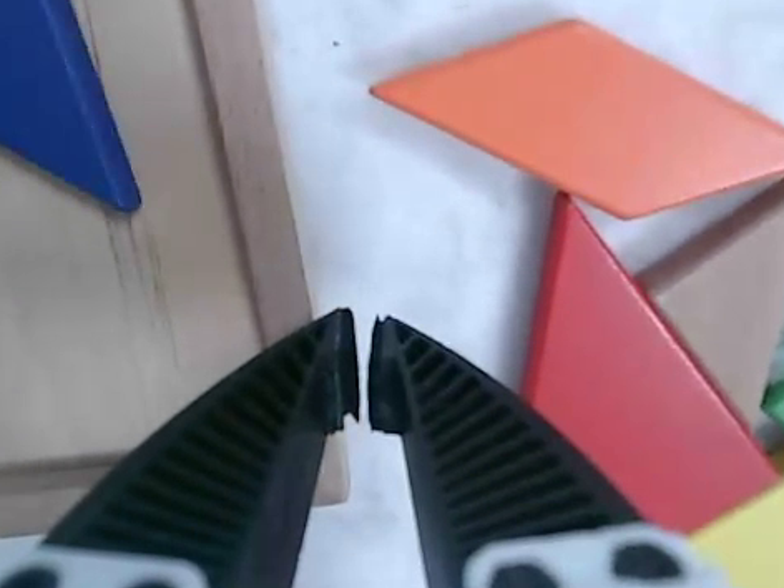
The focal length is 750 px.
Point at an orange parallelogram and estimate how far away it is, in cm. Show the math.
Location: (600, 110)
Edges: (565, 192), (637, 48)
Span in the image = √((637 - 565)² + (192 - 48)²) = 161 px
True span ≈ 2.6 cm
Depth = focal length × true span / span in the image = 750 × 2.6 / 161 = 12.1 cm
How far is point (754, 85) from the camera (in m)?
0.13
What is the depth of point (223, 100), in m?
0.13
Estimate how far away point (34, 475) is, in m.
0.15
